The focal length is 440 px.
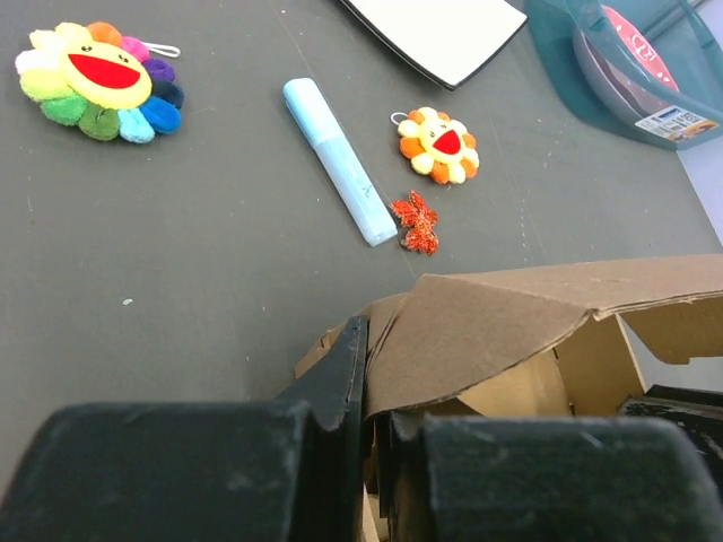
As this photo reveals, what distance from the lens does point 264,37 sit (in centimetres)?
30.3

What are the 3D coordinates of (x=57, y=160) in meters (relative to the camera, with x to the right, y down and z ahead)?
(-0.146, -0.052, 0.205)

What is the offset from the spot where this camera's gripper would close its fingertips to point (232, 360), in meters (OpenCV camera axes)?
(-0.066, 0.024, 0.062)

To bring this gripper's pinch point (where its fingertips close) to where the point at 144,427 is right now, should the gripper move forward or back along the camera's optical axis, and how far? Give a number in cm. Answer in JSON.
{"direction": "back", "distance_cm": 11.6}

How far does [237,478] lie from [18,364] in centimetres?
19.0

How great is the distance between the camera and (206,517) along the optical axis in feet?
0.096

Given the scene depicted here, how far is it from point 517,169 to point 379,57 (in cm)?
15.8

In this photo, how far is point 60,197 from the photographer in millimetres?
200

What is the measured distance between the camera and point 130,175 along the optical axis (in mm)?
220

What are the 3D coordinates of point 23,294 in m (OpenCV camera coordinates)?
(-0.141, 0.009, 0.179)

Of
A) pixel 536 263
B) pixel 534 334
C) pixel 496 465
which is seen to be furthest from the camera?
pixel 536 263

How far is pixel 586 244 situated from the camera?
0.412 metres

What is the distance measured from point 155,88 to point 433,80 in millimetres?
240

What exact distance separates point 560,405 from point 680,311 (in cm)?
10.1

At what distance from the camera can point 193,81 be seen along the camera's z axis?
0.853 feet

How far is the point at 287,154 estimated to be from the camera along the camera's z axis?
27.4cm

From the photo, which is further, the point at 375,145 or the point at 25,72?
the point at 375,145

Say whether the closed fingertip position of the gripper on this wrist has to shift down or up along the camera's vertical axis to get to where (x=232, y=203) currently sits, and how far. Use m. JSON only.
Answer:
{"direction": "up", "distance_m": 0.057}

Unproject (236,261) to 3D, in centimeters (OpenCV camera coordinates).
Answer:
(-6.8, -0.5, 23.1)

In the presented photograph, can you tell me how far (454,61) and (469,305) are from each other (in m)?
0.346

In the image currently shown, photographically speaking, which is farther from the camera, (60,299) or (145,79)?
(145,79)

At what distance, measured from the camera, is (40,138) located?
205 millimetres

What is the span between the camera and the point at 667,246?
498 millimetres

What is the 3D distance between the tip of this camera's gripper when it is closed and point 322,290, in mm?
105

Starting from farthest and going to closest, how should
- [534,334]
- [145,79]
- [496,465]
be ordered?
[145,79] > [534,334] > [496,465]

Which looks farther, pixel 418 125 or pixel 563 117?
pixel 563 117

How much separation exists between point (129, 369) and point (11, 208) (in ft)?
0.284
